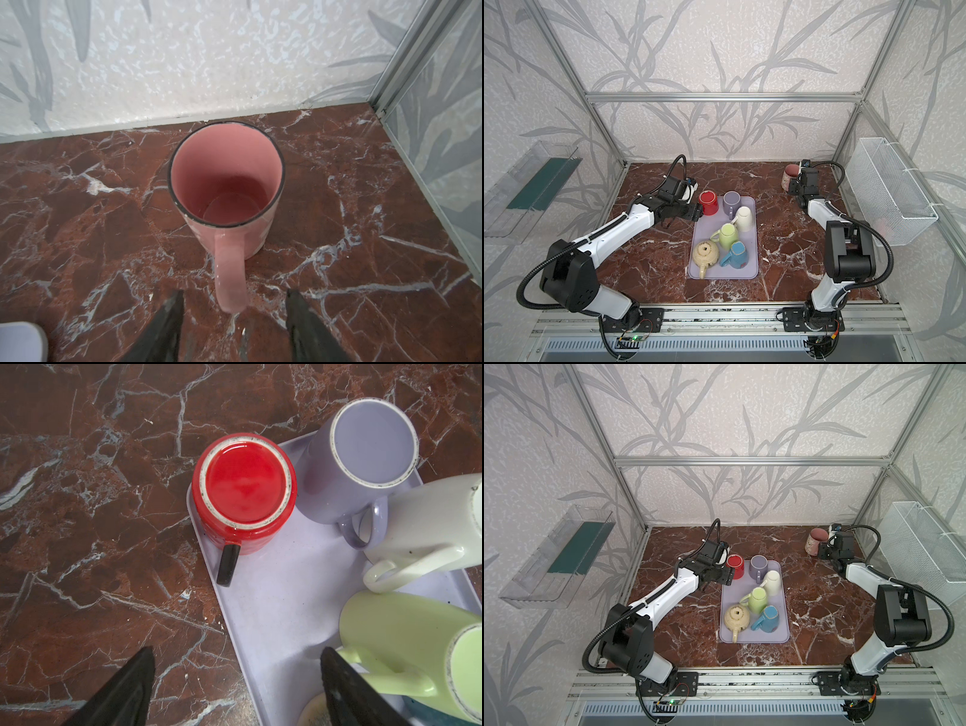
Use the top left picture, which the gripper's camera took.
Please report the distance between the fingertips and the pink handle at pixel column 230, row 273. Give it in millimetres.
28

